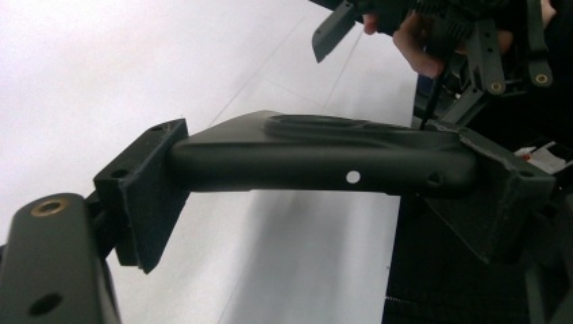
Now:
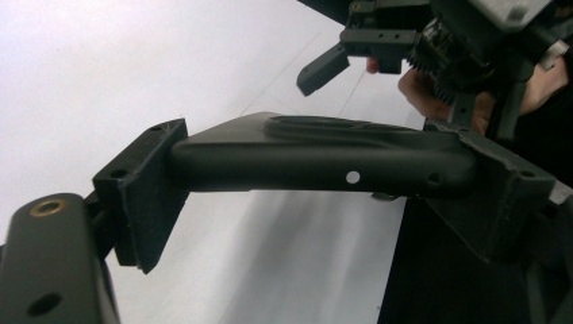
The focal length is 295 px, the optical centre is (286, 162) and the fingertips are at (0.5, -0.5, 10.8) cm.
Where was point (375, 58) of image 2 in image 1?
[375, 15]
